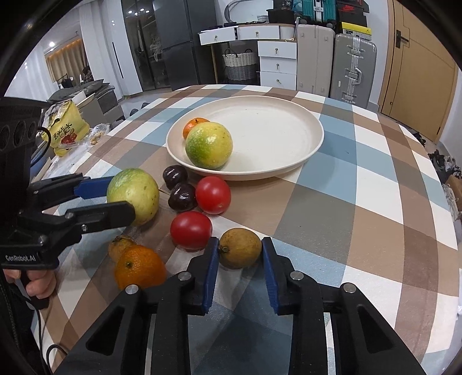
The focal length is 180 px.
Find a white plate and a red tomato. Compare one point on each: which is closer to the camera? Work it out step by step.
White plate: pixel (275, 134), depth ≈ 22.5 cm
Red tomato: pixel (212, 190), depth ≈ 13.9 cm
Comparison: 13.9 < 22.5
Answer: red tomato
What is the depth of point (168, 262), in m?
0.131
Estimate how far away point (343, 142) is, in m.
0.212
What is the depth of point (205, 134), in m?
0.158
